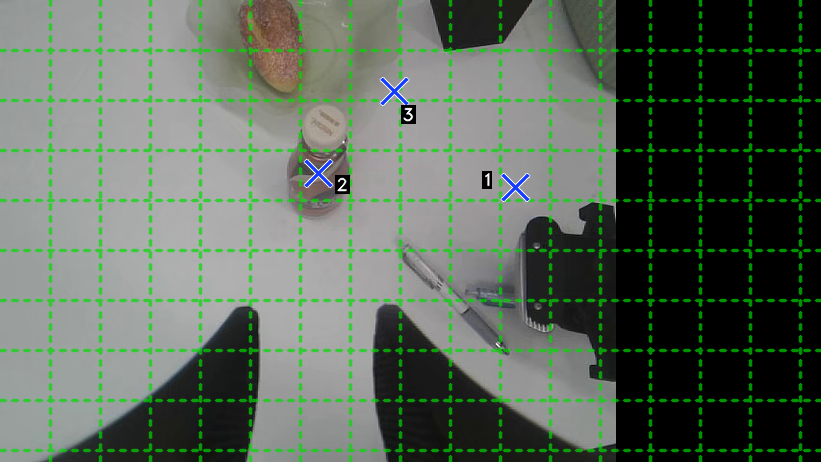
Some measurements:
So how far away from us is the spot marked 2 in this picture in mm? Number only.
382
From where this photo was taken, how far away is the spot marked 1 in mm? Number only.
502
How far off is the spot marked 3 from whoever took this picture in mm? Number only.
530
